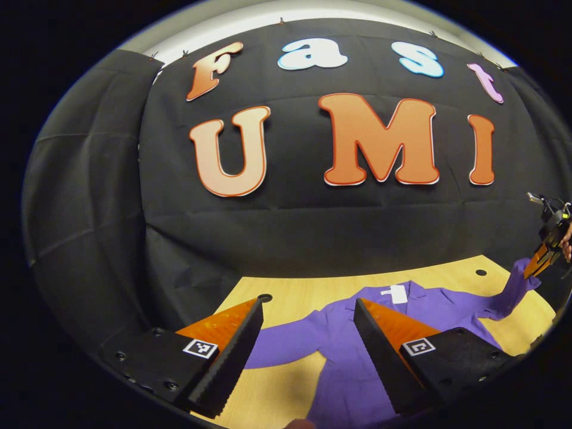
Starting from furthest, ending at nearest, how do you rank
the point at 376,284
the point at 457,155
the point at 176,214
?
1. the point at 176,214
2. the point at 376,284
3. the point at 457,155

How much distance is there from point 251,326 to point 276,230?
565 millimetres

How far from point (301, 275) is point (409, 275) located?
1.475ft

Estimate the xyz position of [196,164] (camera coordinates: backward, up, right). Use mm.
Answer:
(-653, 219, -345)

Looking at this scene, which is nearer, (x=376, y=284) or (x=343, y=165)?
(x=343, y=165)

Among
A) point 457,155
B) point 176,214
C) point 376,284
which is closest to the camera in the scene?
point 457,155

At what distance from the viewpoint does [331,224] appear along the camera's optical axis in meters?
0.621

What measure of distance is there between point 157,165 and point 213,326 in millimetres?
848

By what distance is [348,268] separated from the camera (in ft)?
2.265

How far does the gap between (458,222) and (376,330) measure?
2.372ft

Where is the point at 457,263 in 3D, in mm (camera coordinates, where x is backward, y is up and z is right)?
(-565, -245, 759)

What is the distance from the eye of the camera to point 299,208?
2.041 feet

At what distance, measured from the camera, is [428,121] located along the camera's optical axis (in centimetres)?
40.3

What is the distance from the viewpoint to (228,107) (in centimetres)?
55.3

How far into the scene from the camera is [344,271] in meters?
0.701

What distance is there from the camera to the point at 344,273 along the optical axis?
2.315 feet

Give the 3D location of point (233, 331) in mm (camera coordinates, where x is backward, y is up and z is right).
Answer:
(-91, -79, -33)

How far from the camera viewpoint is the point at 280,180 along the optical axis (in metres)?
0.599

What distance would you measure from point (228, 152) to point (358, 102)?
0.465 metres

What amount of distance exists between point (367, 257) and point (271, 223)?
0.386 metres

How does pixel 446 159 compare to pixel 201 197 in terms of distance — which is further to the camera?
pixel 201 197

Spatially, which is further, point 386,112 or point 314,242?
point 314,242

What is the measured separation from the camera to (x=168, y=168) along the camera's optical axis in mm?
677
